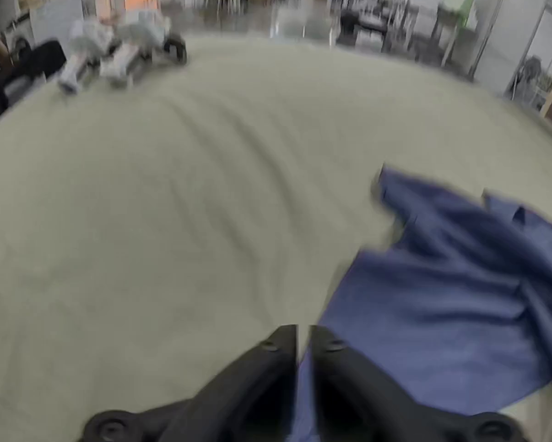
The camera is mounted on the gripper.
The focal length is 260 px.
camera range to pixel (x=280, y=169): 23.8 cm.
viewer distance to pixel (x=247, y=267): 18.0 cm.
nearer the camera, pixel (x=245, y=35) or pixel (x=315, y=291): Pixel (x=315, y=291).
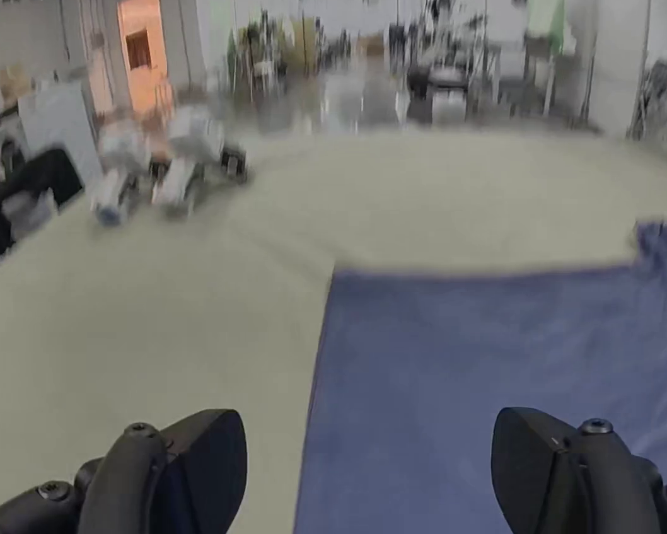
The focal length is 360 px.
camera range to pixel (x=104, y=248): 58.8 cm.
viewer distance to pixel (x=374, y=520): 21.4 cm.
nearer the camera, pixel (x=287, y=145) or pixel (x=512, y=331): Pixel (x=512, y=331).
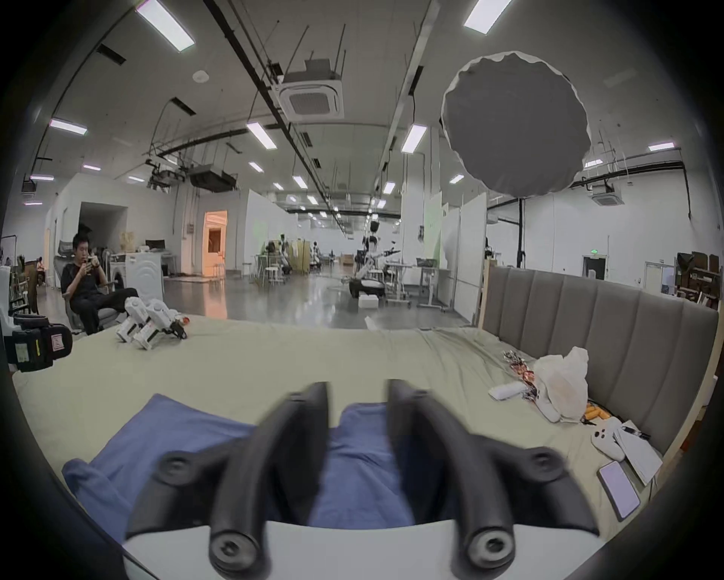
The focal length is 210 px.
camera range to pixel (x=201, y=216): 565.9 cm.
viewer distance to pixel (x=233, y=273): 605.9 cm.
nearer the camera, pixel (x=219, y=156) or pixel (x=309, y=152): Pixel (x=219, y=156).
